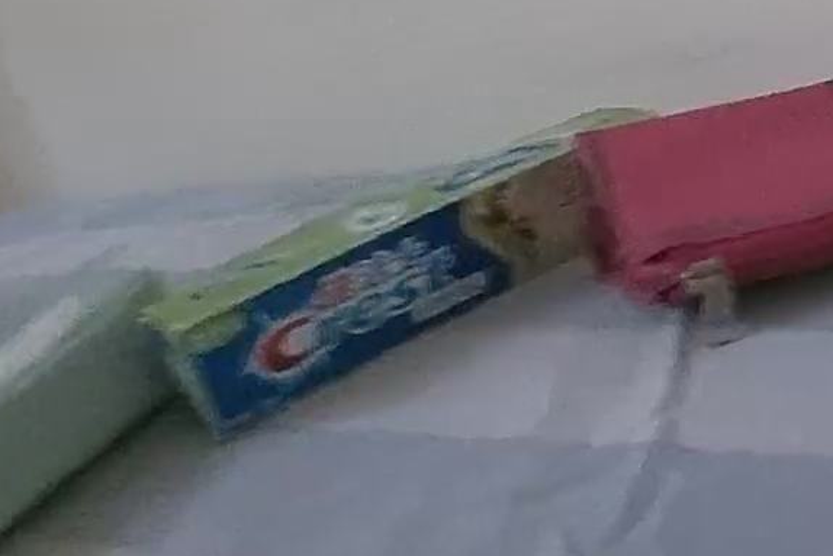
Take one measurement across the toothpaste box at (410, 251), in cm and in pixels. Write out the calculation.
Physical size ≈ 5.0 cm
Opposite edges: (380, 192), (445, 321)
Apparent size = √((445 - 380)² + (321 - 192)²) = 144 px
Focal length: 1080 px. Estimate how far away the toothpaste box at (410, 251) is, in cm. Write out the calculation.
Depth = focal length · physical size / apparent size = 1080 · 5.0 / 144 = 37.5 cm
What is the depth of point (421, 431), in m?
0.304
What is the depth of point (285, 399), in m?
0.336
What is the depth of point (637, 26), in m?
0.462
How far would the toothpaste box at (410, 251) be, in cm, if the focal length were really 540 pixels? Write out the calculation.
Depth = focal length · physical size / apparent size = 540 · 5.0 / 144 = 18.8 cm
